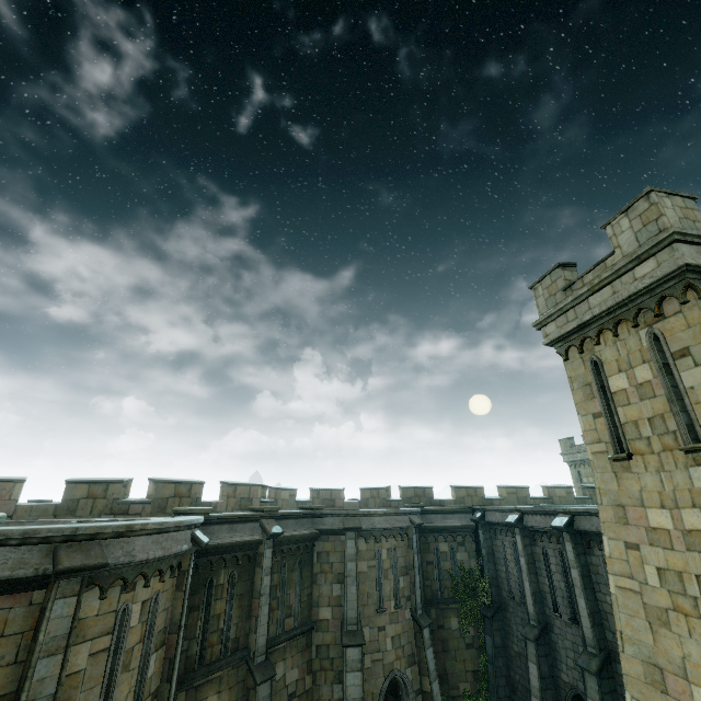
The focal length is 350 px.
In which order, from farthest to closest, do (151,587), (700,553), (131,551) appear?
(151,587), (131,551), (700,553)

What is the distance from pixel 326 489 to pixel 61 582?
20.5m

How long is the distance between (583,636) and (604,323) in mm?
12380

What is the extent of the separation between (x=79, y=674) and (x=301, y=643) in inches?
406

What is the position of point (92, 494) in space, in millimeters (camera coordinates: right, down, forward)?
(-10430, 5824, 14172)

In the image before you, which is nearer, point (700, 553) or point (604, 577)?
point (700, 553)

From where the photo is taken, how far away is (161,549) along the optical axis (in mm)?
8852

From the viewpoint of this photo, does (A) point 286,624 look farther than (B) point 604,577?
Yes

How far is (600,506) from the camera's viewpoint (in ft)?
28.1

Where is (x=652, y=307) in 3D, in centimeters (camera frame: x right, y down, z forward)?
(662, -95, 769)

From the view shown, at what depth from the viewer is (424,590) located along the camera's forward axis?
1853 cm

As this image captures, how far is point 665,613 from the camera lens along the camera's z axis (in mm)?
6891

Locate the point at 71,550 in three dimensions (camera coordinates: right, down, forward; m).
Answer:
(-5.57, 3.99, 7.00)

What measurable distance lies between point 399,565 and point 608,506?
12100 mm

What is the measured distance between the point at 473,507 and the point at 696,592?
50.6 feet

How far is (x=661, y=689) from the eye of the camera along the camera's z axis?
22.3ft

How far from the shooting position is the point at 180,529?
949 cm

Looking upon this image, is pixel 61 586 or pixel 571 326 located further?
pixel 571 326

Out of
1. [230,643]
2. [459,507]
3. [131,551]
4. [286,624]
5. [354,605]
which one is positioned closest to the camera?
[131,551]

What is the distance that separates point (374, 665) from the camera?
49.6 ft

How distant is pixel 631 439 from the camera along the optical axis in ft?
26.2

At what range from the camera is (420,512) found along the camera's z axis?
798 inches

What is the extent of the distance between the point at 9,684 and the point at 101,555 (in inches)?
84.3
